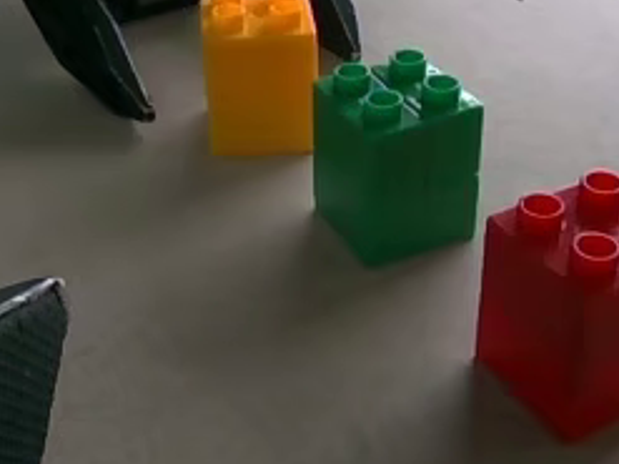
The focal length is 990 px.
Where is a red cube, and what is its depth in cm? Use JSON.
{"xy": [590, 272], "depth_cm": 17.5}
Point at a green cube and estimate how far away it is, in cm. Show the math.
Location: (397, 121)
Opposite edges: (398, 51), (398, 257)
Apparent span = 257 - 51 = 206 px
Physical span: about 5.0 cm
Depth = focal length * physical span / apparent span = 990 * 5.0 / 206 = 24.0 cm
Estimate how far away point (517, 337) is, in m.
0.193
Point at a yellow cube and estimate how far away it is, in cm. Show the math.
Location: (261, 68)
Opposite edges: (203, 70), (315, 65)
Apparent span = sqrt((315 - 203)^2 + (70 - 65)^2) = 112 px
Physical span: about 3.1 cm
Depth = focal length * physical span / apparent span = 990 * 3.1 / 112 = 27.4 cm
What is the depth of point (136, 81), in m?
0.297
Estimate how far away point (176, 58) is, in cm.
32.9
